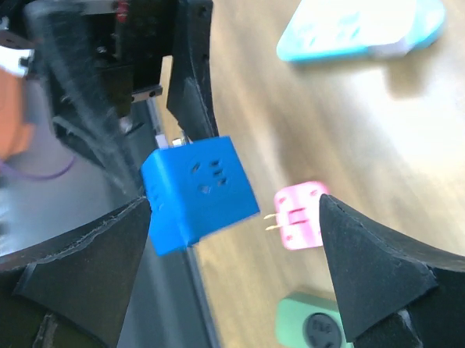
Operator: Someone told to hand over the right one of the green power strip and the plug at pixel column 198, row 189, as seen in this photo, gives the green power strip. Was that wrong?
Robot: No.
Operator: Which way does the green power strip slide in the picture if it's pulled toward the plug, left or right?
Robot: Left.
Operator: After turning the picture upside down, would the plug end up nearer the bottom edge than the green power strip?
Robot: Yes.
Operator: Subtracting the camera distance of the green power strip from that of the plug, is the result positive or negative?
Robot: Negative.
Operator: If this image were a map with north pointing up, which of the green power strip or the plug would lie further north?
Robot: The plug.
